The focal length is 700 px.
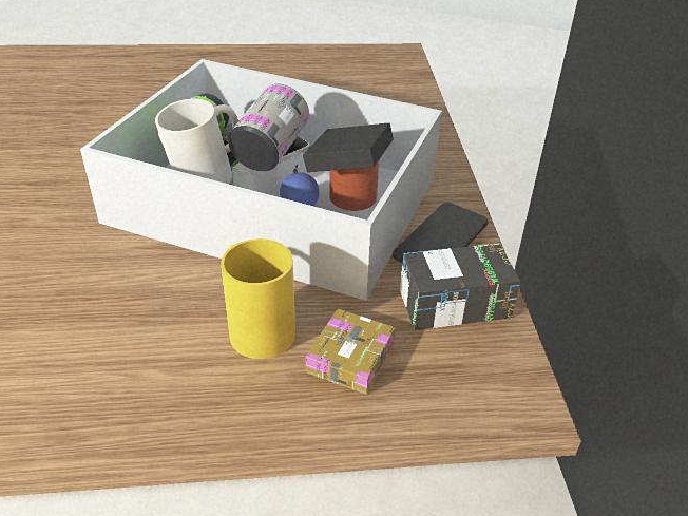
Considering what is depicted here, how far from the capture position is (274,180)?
3.475 ft

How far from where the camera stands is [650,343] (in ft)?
4.016

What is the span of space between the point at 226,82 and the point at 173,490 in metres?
0.967

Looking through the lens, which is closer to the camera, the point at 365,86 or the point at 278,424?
the point at 278,424

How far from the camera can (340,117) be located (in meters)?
1.088

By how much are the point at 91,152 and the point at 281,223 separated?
0.270m

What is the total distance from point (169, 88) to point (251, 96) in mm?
135

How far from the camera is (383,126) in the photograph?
964mm

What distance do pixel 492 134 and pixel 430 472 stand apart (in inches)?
64.47

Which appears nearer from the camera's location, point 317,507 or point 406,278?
point 406,278

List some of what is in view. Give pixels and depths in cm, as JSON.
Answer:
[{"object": "ball", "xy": [300, 189], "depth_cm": 98.1}, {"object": "phone", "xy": [443, 231], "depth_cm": 98.4}, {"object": "can", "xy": [268, 128], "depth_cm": 91.3}, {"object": "box", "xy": [350, 350], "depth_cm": 78.3}]

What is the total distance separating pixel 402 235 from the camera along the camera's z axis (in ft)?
3.240

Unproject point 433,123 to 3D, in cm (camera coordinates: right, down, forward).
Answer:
(12.6, -19.0, 99.1)

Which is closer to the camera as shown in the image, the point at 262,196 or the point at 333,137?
the point at 262,196

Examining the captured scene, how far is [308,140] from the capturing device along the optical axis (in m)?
1.139

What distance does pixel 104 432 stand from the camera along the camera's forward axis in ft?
2.394

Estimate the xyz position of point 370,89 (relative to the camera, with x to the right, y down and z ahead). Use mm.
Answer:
(51, -320, 1327)

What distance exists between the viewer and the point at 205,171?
0.926m
